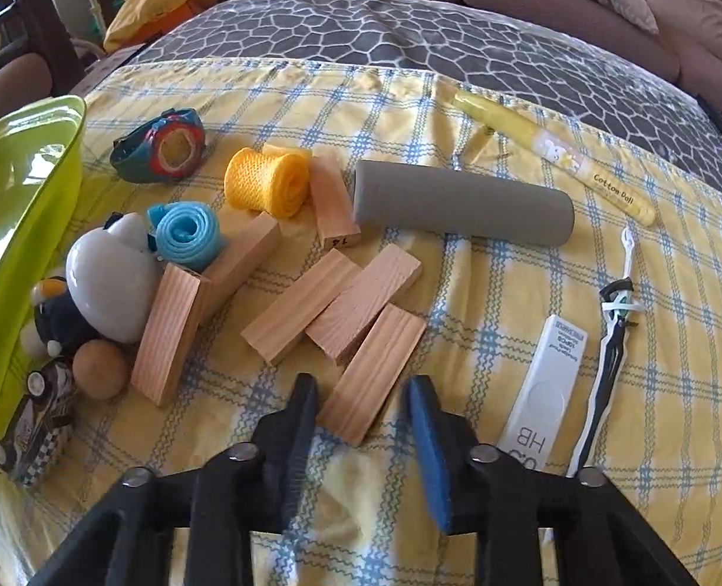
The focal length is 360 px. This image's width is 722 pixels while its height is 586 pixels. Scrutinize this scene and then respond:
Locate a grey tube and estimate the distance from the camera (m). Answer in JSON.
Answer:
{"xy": [460, 203], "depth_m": 0.141}

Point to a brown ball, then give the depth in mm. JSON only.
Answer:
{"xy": [100, 371], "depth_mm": 110}

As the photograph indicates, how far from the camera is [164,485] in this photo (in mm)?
64

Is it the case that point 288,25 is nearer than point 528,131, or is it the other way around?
point 528,131

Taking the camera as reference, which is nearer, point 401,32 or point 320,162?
point 320,162

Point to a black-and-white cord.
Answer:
(607, 347)

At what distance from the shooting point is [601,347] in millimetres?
133

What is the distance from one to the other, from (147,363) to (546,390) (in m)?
0.149

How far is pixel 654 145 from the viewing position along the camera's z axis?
219mm

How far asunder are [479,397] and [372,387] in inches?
1.60

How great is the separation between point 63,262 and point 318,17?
0.328m

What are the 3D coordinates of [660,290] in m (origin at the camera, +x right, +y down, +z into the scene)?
(0.163, -0.001, 0.149)

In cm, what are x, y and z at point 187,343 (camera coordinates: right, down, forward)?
(-6.2, 1.8, 11.8)

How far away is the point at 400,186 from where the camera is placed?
0.136m

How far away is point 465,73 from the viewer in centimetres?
24.2

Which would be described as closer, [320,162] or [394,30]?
[320,162]

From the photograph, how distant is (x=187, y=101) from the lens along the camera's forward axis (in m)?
0.218

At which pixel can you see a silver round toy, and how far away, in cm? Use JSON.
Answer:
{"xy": [106, 282], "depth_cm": 10.5}

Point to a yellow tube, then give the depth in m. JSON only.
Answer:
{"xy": [548, 153], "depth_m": 0.182}

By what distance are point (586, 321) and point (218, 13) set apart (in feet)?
1.655

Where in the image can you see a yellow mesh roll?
(265,182)

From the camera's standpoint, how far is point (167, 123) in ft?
0.510

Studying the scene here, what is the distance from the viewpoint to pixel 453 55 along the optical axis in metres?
0.259
